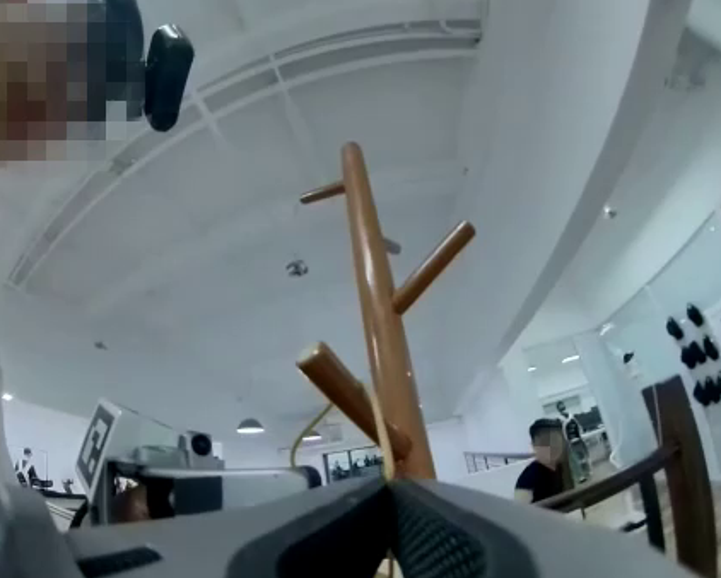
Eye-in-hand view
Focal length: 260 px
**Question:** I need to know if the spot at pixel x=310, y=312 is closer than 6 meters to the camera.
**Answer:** Yes

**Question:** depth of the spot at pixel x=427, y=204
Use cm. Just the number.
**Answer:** 271.0

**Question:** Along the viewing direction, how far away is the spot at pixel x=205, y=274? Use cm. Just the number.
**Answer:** 308.5

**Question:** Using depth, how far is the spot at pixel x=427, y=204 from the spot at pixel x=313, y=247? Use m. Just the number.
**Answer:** 1.348

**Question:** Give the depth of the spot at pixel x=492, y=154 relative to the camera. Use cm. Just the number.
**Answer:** 178.8

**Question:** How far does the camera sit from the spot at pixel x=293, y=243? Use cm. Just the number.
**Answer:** 294.0

